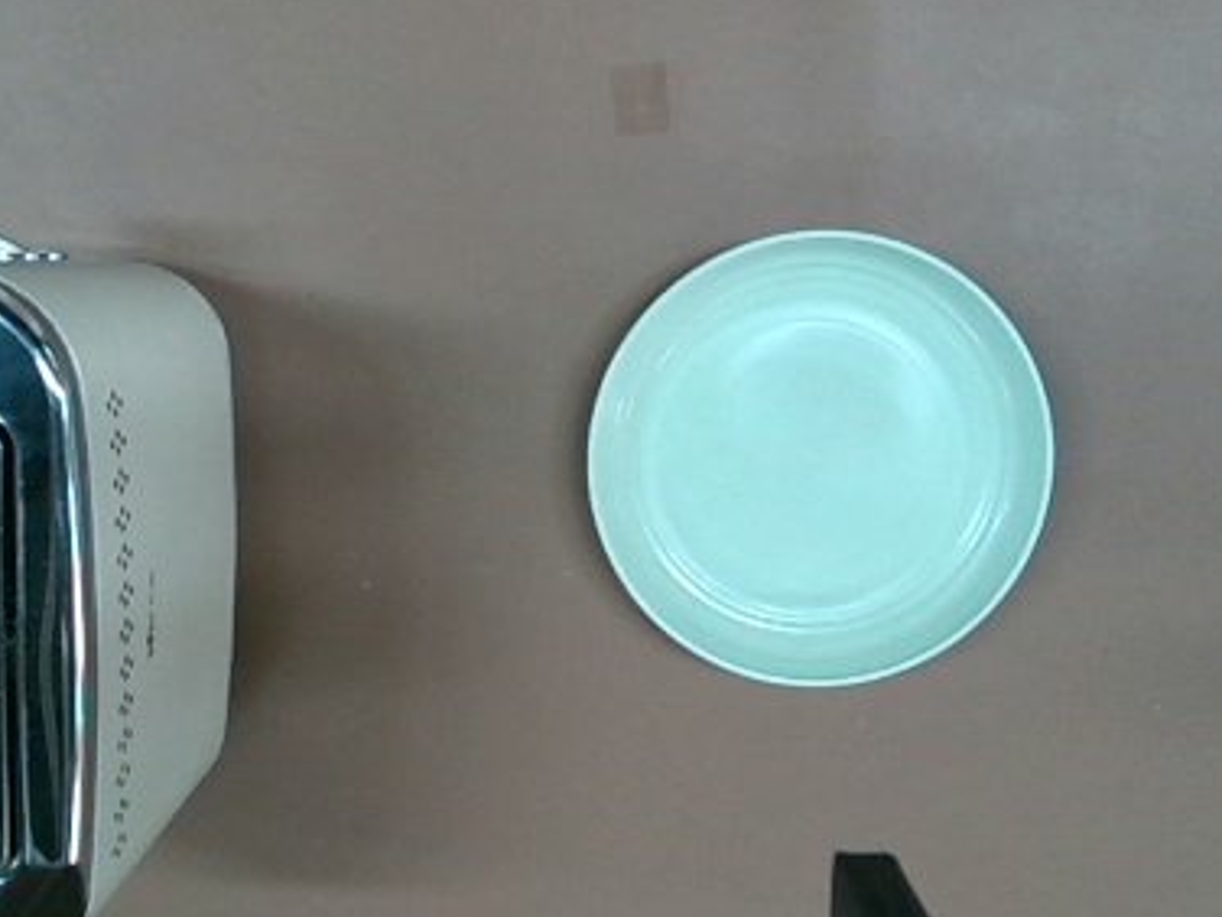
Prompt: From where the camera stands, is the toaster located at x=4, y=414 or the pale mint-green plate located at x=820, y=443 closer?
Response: The toaster.

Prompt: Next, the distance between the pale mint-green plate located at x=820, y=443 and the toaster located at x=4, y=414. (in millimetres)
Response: 333 mm.

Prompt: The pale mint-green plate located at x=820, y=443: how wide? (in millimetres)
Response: 198 mm.

